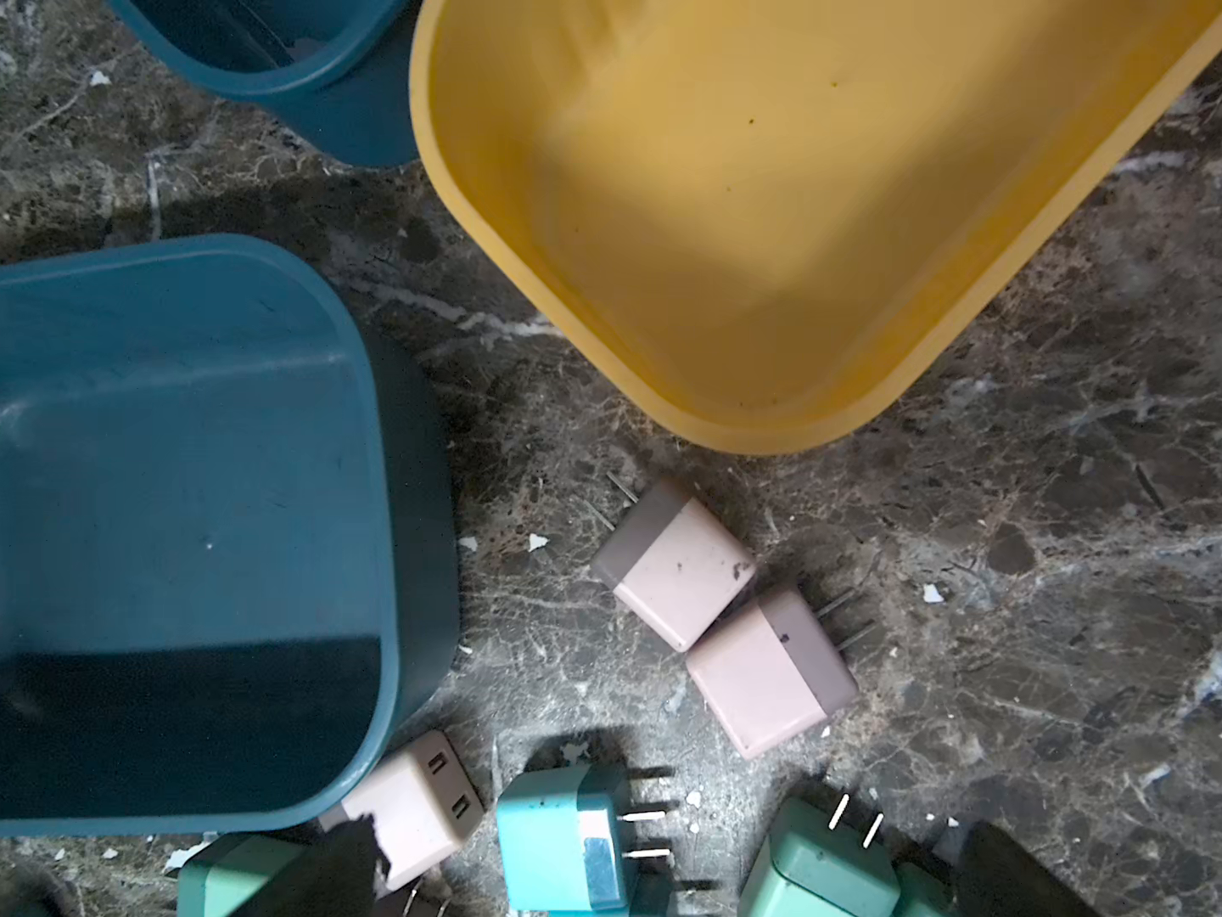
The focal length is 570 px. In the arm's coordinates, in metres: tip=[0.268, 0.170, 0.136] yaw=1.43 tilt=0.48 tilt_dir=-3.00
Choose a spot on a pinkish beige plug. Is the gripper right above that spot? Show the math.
Pinkish beige plug: at (772, 677)
Where the gripper would land: (705, 679)
Error right in the picture ≈ 0.022 m
Error up in the picture ≈ 0.002 m
Picture right, in the arm's axes = (cos(yaw), sin(yaw)) = (cos(1.43), sin(1.43)) = (0.140, 0.990)
Picture up, in the arm's axes = (-sin(yaw), cos(yaw)) = (-0.990, 0.140)
Move = error right × picture right + error up × picture up = 0.022 × (0.140, 0.990) + 0.002 × (-0.990, 0.140) = (0.001, 0.022) m
New position = tip + move = (0.268, 0.170) + (0.001, 0.022) = (0.269, 0.192) m
Distance to move = √(0.001² + 0.022²) = 0.022 m
Lined up (within 0.02 m)? 0.022 ≥ 0.02, so no
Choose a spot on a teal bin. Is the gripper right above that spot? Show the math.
Teal bin: at (155, 582)
Where the gripper would land: (705, 679)
Error right in the picture ≈ -0.235 m
Error up in the picture ≈ 0.022 m
Picture right, in the arm's axes = (cos(yaw), sin(yaw)) = (cos(1.43), sin(1.43)) = (0.140, 0.990)
Picture up, in the arm's axes = (-sin(yaw), cos(yaw)) = (-0.990, 0.140)
Move = error right × picture right + error up × picture up = -0.235 × (0.140, 0.990) + 0.022 × (-0.990, 0.140) = (-0.055, -0.230) m
New position = tip + move = (0.268, 0.170) + (-0.055, -0.230) = (0.213, -0.060) m
Distance to move = √((-0.055)² + (-0.230)²) = 0.236 m
Lined up (within 0.02 m)? 0.236 ≥ 0.02, so no
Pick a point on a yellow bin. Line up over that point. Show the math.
Yellow bin: at (761, 188)
Where the gripper would land: (705, 679)
Error right in the picture ≈ 0.017 m
Error up in the picture ≈ 0.162 m
Picture right, in the arm's axes = (cos(yaw), sin(yaw)) = (cos(1.43), sin(1.43)) = (0.140, 0.990)
Picture up, in the arm's axes = (-sin(yaw), cos(yaw)) = (-0.990, 0.140)
Move = error right × picture right + error up × picture up = 0.017 × (0.140, 0.990) + 0.162 × (-0.990, 0.140) = (-0.158, 0.040) m
New position = tip + move = (0.268, 0.170) + (-0.158, 0.040) = (0.110, 0.210) m
Distance to move = √((-0.158)² + 0.040²) = 0.163 m
Lined up already (within 0.02 m)? 0.163 ≥ 0.02, so no
